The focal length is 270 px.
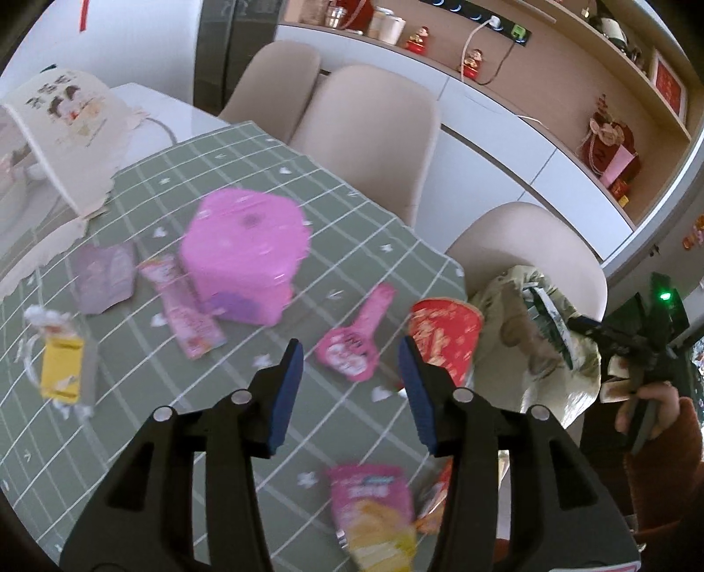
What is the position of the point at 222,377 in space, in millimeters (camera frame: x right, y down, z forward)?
(-103, 78, 194)

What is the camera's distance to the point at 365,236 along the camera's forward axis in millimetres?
331

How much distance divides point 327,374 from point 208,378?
0.101 m

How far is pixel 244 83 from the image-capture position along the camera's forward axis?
811 mm

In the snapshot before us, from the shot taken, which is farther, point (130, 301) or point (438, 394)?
point (130, 301)

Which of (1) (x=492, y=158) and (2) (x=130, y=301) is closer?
(2) (x=130, y=301)

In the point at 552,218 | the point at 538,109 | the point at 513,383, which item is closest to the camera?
the point at 513,383

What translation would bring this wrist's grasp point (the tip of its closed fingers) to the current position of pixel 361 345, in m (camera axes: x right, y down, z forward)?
(0.011, 0.021, 0.099)

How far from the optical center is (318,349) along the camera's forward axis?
21.7 centimetres

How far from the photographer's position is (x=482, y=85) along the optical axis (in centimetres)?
77.5

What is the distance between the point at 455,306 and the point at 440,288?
0.097m

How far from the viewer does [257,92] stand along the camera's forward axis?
31.88 inches

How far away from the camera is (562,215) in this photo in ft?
2.272

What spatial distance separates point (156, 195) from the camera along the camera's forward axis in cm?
27.6

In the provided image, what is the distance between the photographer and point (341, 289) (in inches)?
10.87

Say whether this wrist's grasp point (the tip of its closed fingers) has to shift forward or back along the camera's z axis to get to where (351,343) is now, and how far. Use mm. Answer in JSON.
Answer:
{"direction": "forward", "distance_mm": 97}

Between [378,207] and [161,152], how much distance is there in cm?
36.2

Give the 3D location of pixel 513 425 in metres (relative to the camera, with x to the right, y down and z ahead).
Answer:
(0.051, 0.045, 0.064)

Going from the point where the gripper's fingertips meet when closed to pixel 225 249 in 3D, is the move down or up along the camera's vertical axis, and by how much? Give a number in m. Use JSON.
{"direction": "up", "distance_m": 0.055}

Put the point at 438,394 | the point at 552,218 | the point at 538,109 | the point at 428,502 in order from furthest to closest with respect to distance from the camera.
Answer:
the point at 538,109, the point at 552,218, the point at 428,502, the point at 438,394

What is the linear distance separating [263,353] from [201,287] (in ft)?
0.260

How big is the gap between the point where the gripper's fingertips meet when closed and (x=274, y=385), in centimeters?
5.3

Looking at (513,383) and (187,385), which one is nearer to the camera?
(187,385)

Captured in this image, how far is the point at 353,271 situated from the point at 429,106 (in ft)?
2.196

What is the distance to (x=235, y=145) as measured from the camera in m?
0.376

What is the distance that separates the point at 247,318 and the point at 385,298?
128mm

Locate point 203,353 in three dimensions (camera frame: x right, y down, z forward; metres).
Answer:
(-0.121, 0.059, 0.196)
